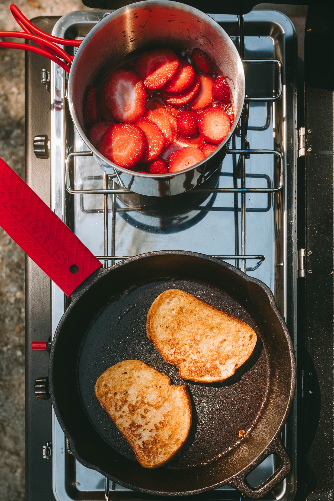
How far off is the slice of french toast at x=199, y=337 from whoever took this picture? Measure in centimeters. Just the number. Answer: 46.5
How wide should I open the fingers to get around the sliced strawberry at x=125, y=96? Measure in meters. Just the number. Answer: 0.040
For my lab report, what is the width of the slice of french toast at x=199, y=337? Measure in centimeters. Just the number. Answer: 8.6
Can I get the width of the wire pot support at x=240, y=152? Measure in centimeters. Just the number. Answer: 23.7
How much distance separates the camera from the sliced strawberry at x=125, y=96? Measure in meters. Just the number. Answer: 0.415
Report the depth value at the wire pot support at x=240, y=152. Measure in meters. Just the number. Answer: 0.438
